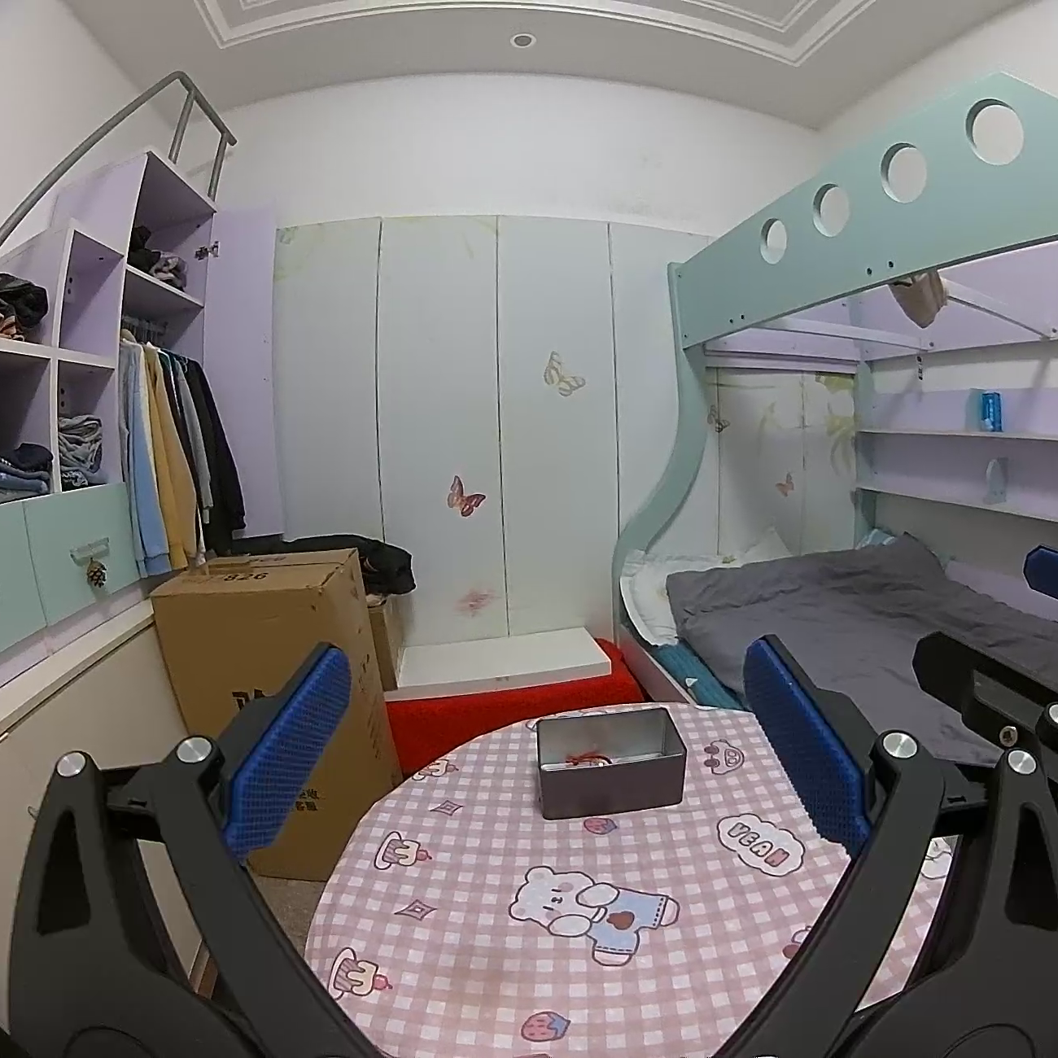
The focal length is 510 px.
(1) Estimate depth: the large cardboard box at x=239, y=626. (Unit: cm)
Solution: Approximately 84.4 centimeters.
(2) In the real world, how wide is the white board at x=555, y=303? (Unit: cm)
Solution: Approximately 38.7 centimeters.
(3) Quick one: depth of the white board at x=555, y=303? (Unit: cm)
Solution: Approximately 160.6 centimeters.
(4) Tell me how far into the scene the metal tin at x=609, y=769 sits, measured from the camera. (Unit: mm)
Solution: Approximately 421 millimeters.
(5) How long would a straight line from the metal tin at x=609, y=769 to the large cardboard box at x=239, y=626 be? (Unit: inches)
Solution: Approximately 31.2 inches.
